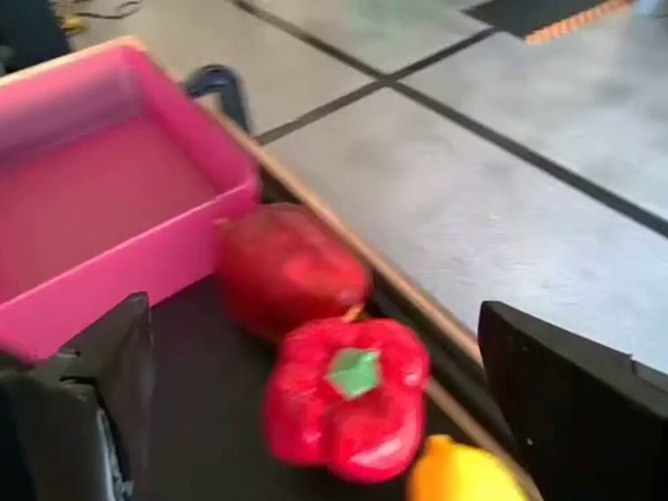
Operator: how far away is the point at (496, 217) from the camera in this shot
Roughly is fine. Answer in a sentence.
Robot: Seen from the camera, the point at (496, 217) lies at a depth of 1475 millimeters.
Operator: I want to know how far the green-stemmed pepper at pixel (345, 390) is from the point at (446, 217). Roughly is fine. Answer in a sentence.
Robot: The direct distance between the green-stemmed pepper at pixel (345, 390) and the point at (446, 217) works out to 1356 millimeters.
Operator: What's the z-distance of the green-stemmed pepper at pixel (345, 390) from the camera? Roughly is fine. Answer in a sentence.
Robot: From the look of it, the green-stemmed pepper at pixel (345, 390) is 188 millimeters from the camera.
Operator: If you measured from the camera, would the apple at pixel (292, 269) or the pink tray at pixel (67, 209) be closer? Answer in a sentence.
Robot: Comparing the apple at pixel (292, 269) and the pink tray at pixel (67, 209), the smaller distance from the camera belongs to the apple.
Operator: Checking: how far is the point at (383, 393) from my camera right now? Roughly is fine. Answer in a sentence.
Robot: The point at (383, 393) lies at roughly 189 millimeters from the camera.
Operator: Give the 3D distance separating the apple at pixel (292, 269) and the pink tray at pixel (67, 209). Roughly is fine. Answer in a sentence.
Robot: Taking depth into account, the apple at pixel (292, 269) and the pink tray at pixel (67, 209) are 241 millimeters apart.
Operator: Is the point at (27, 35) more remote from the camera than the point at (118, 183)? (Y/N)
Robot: Y
